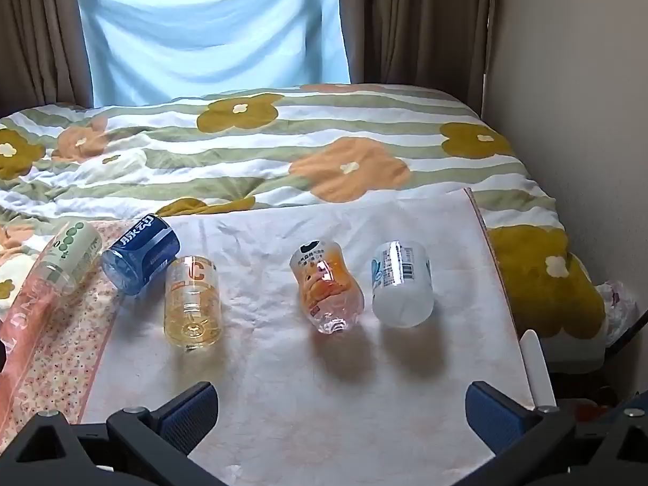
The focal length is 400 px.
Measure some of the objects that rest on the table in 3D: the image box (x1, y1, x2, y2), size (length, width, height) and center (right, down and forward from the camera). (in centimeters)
1. clear orange-label bottle: [164, 256, 222, 349]; [7.7, 5.4, 5.7]; [-13.0, 6.2, 38.8] cm
2. white plastic bottle: [371, 241, 434, 328]; [7.1, 5.5, 5.7]; [7.7, 4.5, 39.6] cm

